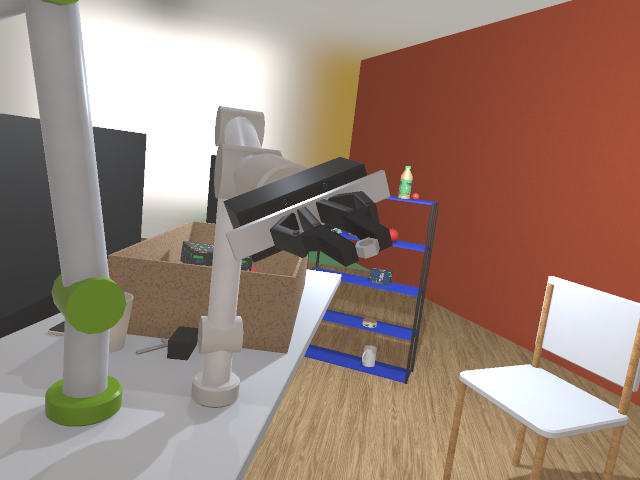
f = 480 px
the nut at (367, 247) distance from lens: 0.285 m
the block at (182, 343) distance from lens: 0.946 m
the spot at (240, 113) distance from lens: 0.715 m
the spot at (365, 332) distance from lens: 3.555 m
the spot at (56, 329) distance from lens: 1.008 m
the spot at (57, 385) distance from lens: 0.736 m
